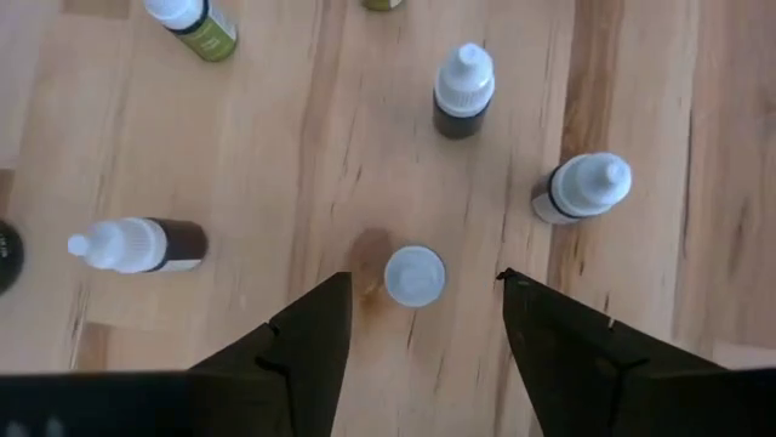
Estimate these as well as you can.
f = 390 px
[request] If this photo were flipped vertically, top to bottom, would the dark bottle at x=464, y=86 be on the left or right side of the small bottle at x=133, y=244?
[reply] right
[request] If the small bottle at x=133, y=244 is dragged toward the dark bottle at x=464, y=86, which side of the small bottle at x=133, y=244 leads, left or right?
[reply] right
